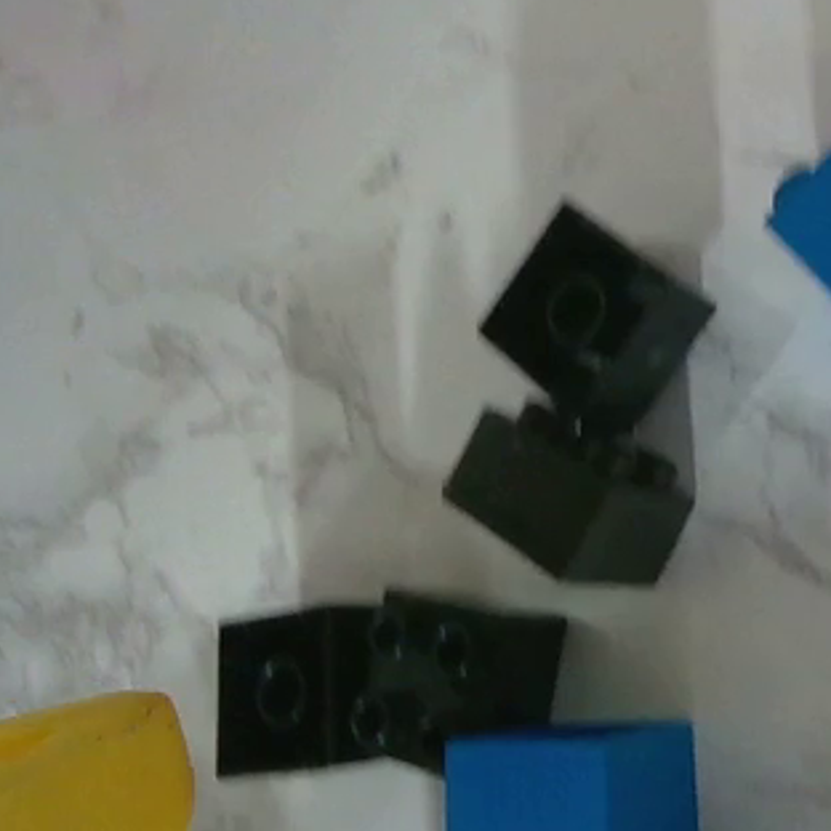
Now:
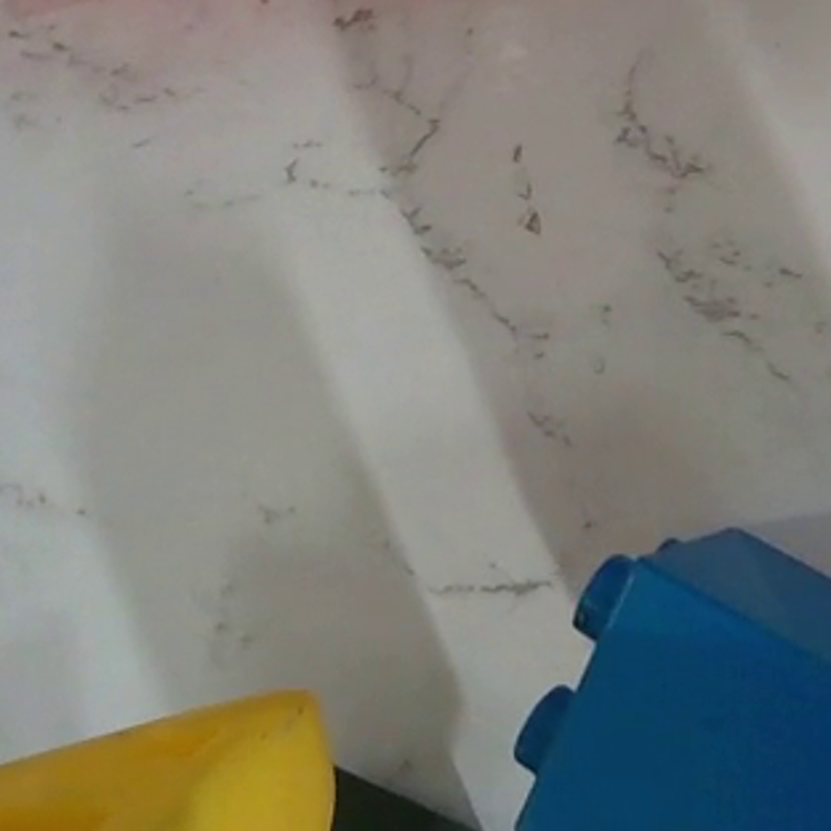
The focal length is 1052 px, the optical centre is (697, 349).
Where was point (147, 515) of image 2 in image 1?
[553, 71]
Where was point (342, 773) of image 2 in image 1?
[630, 245]
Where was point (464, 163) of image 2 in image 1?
out of view
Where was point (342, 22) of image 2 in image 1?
out of view
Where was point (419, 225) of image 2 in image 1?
out of view
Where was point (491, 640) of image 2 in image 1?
[756, 193]
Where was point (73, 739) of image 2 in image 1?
[450, 200]
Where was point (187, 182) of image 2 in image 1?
out of view
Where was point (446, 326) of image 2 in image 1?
out of view
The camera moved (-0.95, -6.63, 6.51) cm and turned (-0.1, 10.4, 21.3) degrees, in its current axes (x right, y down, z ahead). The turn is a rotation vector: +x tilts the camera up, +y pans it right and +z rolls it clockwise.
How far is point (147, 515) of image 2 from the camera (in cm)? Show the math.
Match in image 1: (553, 71)
Lens distortion: small
With the camera's turn undone = (553, 71) rotated by (0.1, -10.4, -21.3) degrees = (257, 166)
Parallax in y = 166 - 515 = -349 px
Pixels from centre = 166 - 349 = -183 px
Depth = (focal length * move down - pixels from centre * move ahead) / parallax = (1052 * (-6.63) - (-183) * 6.51) / (-349) = (-6974.76 - (-1191.33)) / (-349) = -5783.43 / (-349) = 16.6 cm
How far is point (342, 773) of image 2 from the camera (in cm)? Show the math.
Match in image 1: (630, 245)
Lens distortion: small
With the camera's turn undone = (630, 245) rotated by (0.1, -10.4, -21.3) degrees = (403, 308)
Parallax in y = 308 - 773 = -465 px
Pixels from centre = 308 - 349 = -41 px
Depth = (focal length * move down - pixels from centre * move ahead) / parallax = (1052 * (-6.63) - (-41) * 6.51) / (-465) = (-6974.76 - (-266.91)) / (-465) = -6707.85 / (-465) = 14.4 cm
